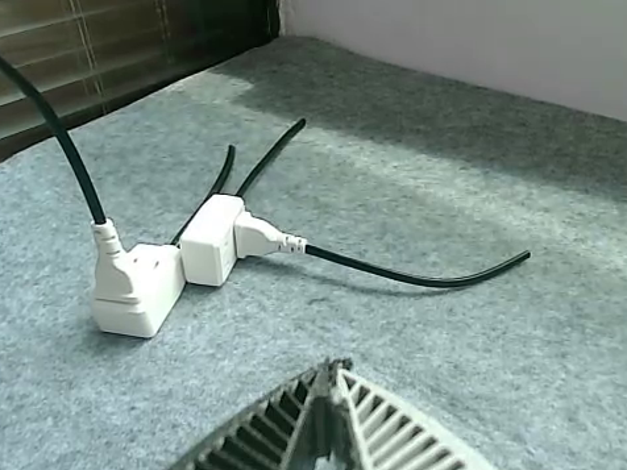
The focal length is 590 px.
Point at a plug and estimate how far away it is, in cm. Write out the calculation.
Position in the image: (140, 282)
Opposite edges: (95, 279), (183, 279)
Size in the image = 183 - 95 = 88 px
True size: about 4.4 cm
Distance = focal length * true size / size in the image = 590 * 4.4 / 88 = 29.5 cm
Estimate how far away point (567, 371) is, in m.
0.258
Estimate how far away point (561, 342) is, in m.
0.271
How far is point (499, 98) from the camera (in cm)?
46.6
